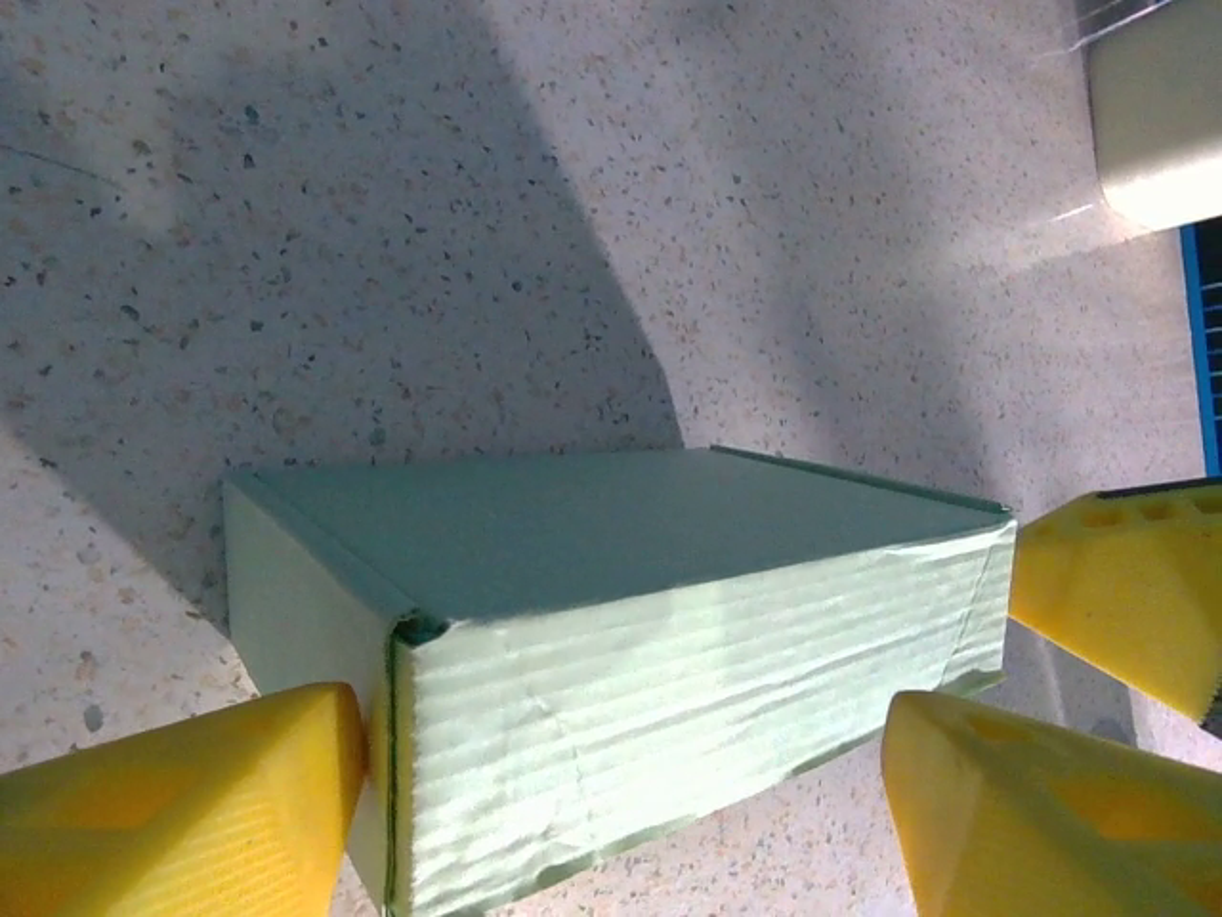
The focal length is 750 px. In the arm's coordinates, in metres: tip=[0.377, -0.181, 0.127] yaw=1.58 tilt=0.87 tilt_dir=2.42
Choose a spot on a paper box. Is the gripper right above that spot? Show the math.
Paper box: pixel (592, 650)
Spot straight below the gripper: (580, 718)
Offset right in the image ≈ 0.001 m
Offset up in the image ≈ 0.009 m
Image right, in the arm's axes = (cos(yaw), sin(yaw)) = (cos(1.58), sin(1.58)) = (-0.009, 1.000)
Image up, in the arm's axes = (-sin(yaw), cos(yaw)) = (-1.000, -0.009)
Move = offset right × image right + offset up × image up = 0.001 × (-0.009, 1.000) + 0.009 × (-1.000, -0.009) = (-0.009, 0.001) m
New position = tip + move = (0.377, -0.181) + (-0.009, 0.001) = (0.368, -0.180) m
Distance to move = √((-0.009)² + 0.001²) = 0.009 m
Lined up (within 0.02 m)? 0.009 < 0.02, so yes
